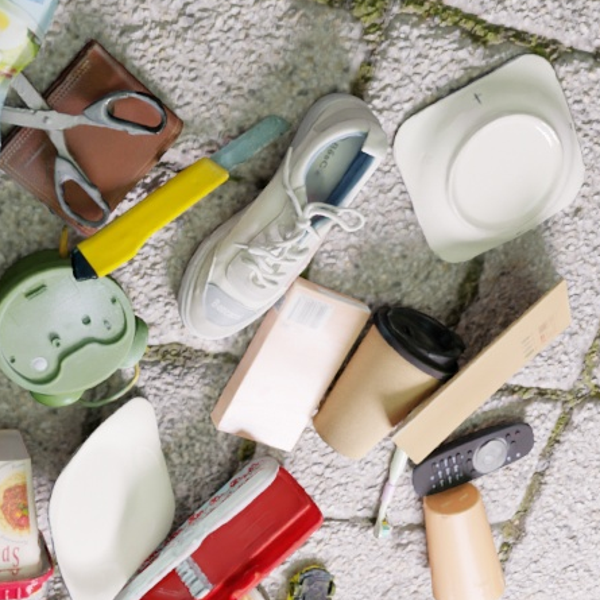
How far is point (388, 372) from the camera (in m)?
1.09
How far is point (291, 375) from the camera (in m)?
1.11
